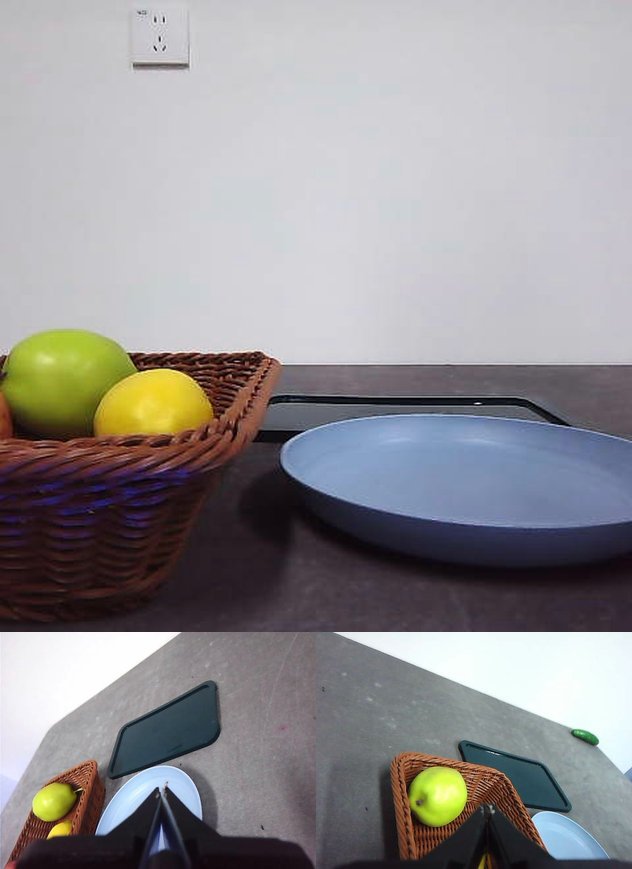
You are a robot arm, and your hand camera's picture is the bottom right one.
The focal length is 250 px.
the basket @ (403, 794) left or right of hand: Left
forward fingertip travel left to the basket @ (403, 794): 0.130 m
